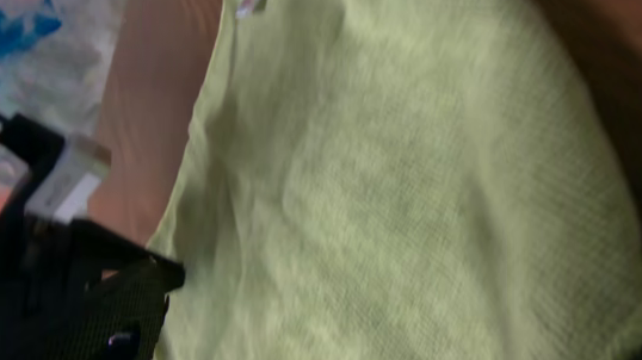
Is the light green cloth near (x=399, y=227) leftward or rightward of the gripper?
right
